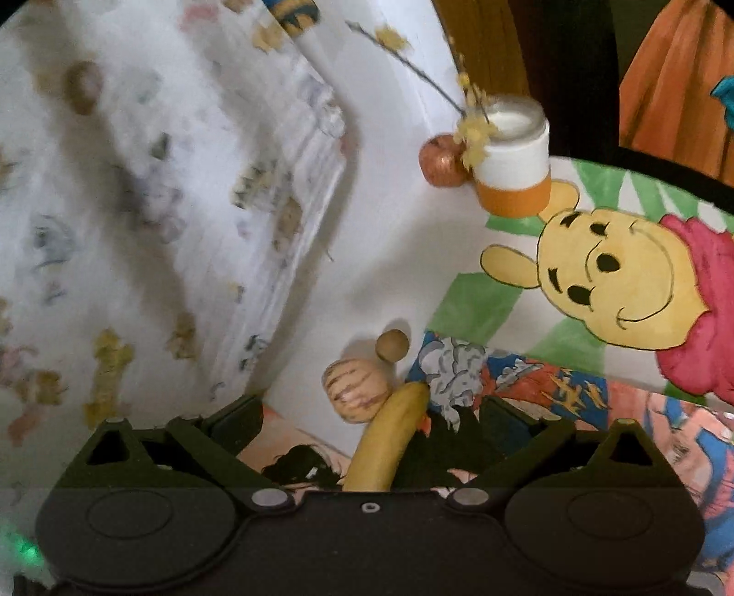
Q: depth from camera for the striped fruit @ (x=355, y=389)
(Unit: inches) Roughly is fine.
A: 10
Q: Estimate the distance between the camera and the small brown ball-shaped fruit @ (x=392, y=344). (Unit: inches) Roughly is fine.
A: 11
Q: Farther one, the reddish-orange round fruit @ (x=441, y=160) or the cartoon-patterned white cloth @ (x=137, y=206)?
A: reddish-orange round fruit
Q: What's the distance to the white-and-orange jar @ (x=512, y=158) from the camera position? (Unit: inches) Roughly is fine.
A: 10
